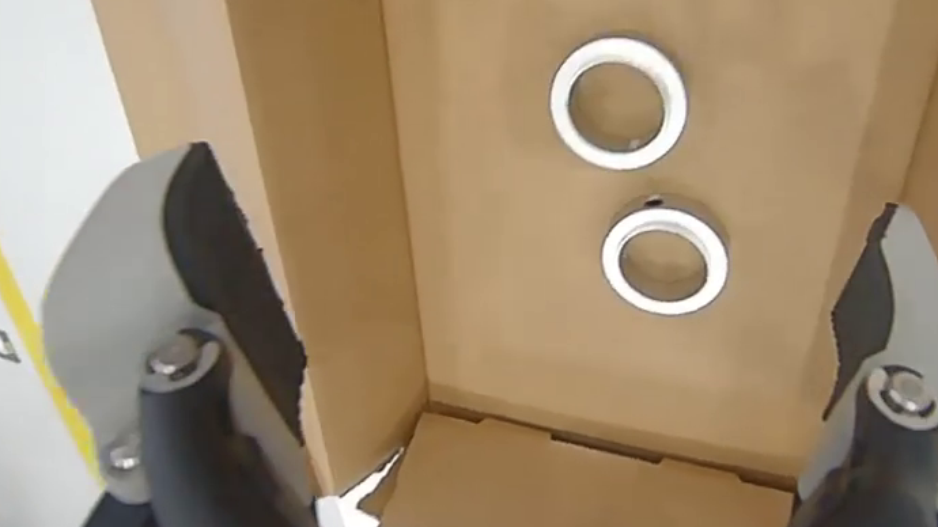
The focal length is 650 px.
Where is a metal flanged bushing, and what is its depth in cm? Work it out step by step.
Location: (630, 52)
Opposite edges: (551, 102), (687, 102)
Size in the image = 687 − 551 = 136 px
Physical size ≈ 4.9 cm
Distance = focal length × physical size / size in the image = 650 × 4.9 / 136 = 23.4 cm
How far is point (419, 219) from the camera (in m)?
0.300
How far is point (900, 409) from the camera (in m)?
0.080
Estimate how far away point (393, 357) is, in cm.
32.2
